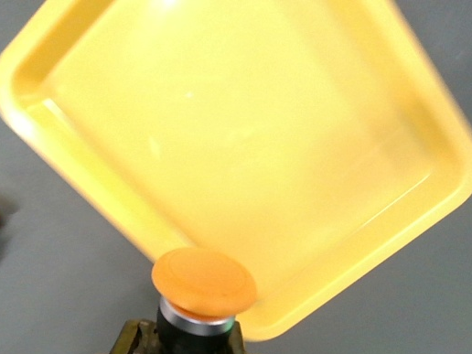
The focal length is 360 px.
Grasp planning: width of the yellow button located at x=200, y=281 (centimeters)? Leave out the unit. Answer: 3.7
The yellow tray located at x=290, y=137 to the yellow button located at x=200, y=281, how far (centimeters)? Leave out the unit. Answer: 21.7
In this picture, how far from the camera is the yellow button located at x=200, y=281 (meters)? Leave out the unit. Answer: 0.127
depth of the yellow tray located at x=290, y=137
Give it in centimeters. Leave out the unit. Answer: 30.6
